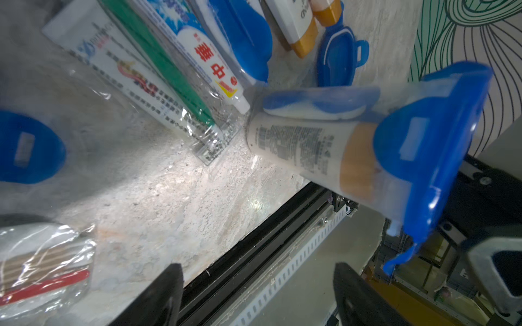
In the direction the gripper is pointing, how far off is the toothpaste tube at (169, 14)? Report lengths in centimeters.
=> Around 8 centimeters.
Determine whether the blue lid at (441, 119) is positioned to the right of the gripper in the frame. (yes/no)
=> Yes.
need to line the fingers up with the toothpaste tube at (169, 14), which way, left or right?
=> Left.
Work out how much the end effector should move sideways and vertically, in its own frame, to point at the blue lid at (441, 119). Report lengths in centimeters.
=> 8 centimeters to the right, 7 centimeters up.
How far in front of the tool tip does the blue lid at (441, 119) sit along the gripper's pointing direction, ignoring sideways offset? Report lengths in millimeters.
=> Around 15 millimeters.
